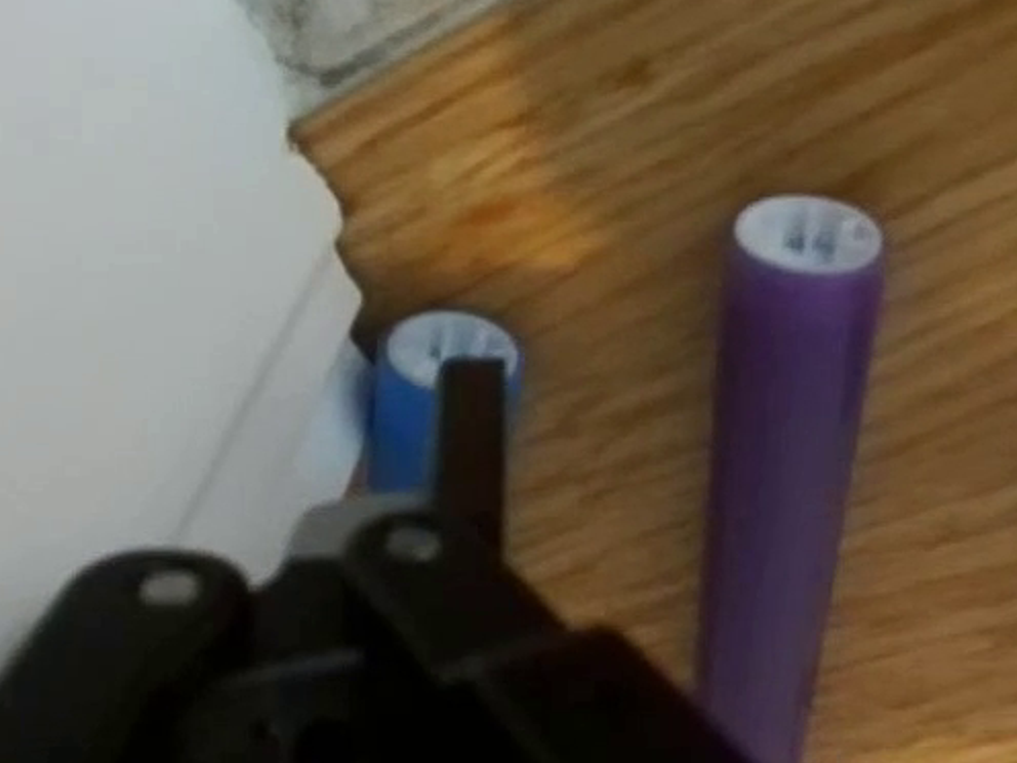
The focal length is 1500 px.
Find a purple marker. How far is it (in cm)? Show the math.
Location: (804, 247)
Endpoints: (710, 476), (846, 495)
Size in pixels = √((846 − 710)² + (495 − 476)²) = 137 px
True size ≈ 1.6 cm
Distance = focal length × true size / size in pixels = 1500 × 1.6 / 137 = 17.5 cm
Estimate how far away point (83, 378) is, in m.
0.14
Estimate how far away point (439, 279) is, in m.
0.19
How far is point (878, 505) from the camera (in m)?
0.20
